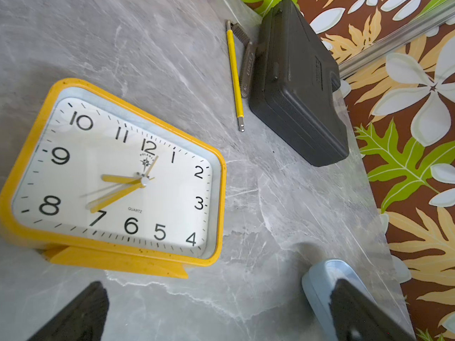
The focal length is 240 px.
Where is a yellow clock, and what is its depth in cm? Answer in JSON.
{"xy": [112, 197], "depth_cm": 16.1}
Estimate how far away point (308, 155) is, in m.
0.41
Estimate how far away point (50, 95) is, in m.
0.14
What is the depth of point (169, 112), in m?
0.25
